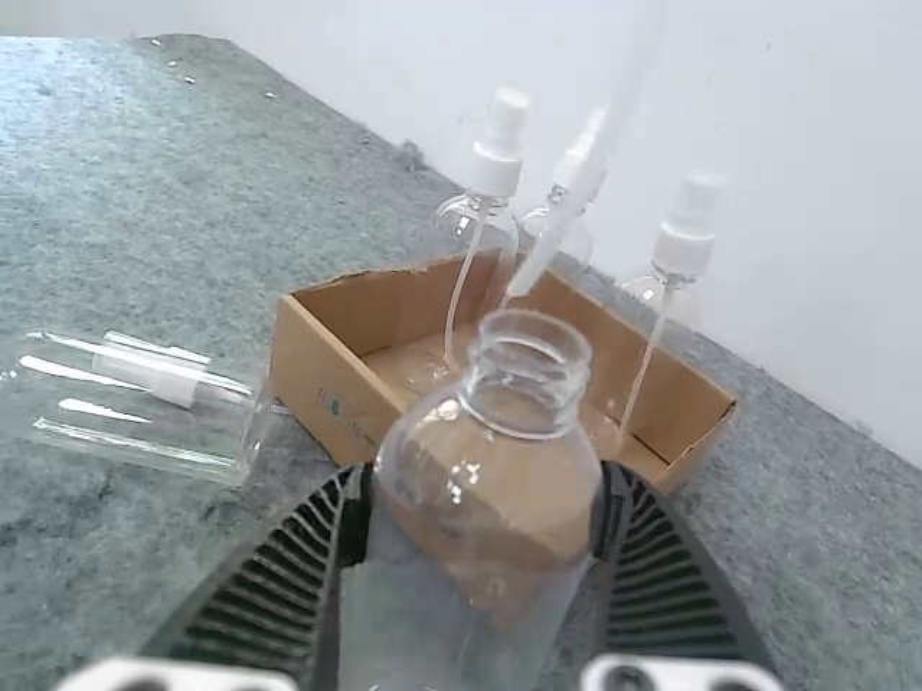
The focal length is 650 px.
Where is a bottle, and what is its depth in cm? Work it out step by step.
Location: (487, 474)
Opposite edges: (372, 482), (592, 542)
Size in pixels = √((592 - 372)² + (542 - 482)²) = 228 px
Physical size ≈ 4.2 cm
Distance from the camera = focal length × physical size / size in pixels = 650 × 4.2 / 228 = 12.0 cm
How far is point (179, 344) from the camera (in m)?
0.308
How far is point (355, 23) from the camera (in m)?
0.591
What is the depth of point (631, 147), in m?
0.472
